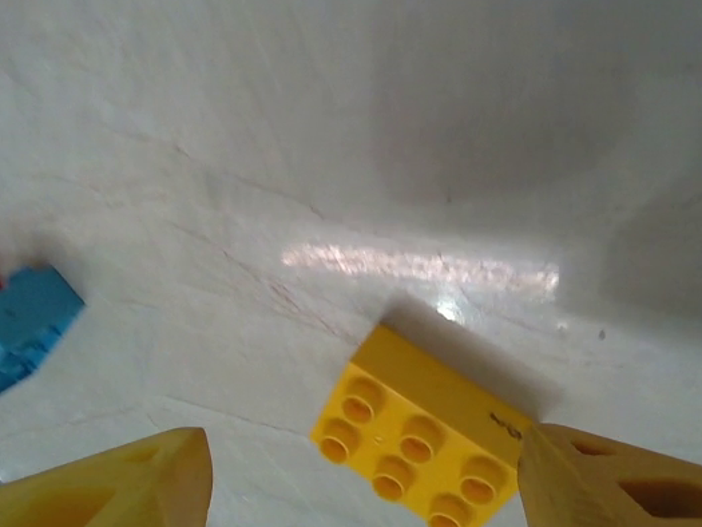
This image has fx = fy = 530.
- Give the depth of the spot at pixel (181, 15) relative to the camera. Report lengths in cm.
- 12.7cm.
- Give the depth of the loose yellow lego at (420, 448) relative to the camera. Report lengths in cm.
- 12.5cm.
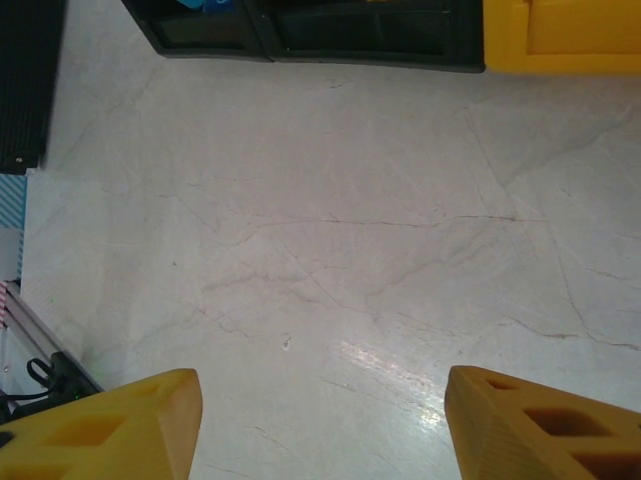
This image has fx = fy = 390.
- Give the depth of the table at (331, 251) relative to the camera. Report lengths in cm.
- 24.0cm.
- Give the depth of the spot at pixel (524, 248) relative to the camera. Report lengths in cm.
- 17.5cm.
